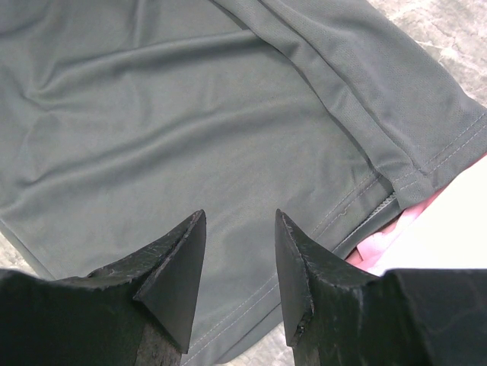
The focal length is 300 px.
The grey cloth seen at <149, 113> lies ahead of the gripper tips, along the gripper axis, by 12 cm.
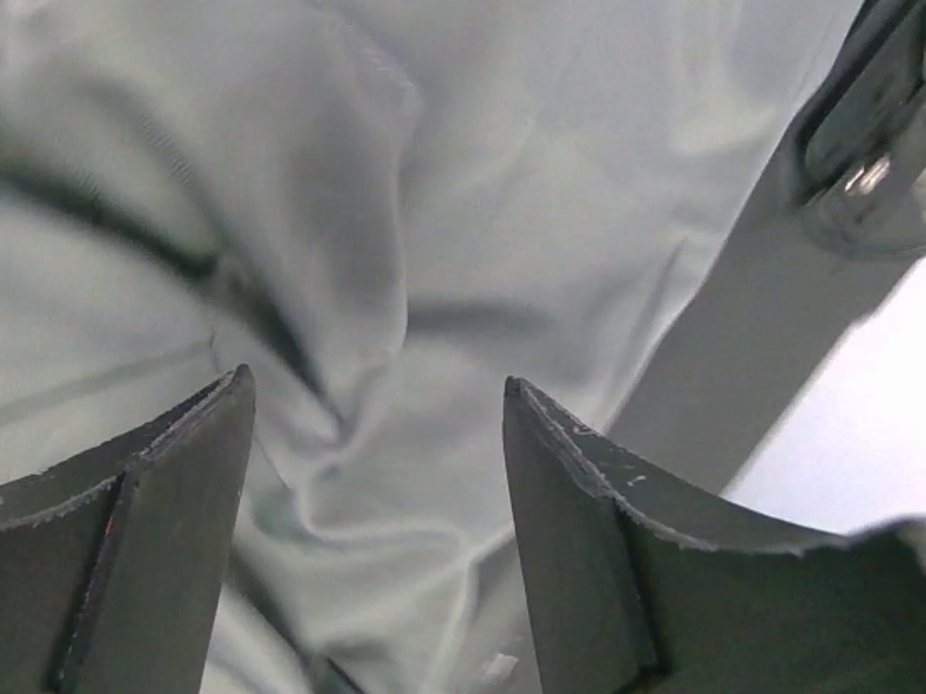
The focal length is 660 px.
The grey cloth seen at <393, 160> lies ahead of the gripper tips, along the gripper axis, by 10 cm.
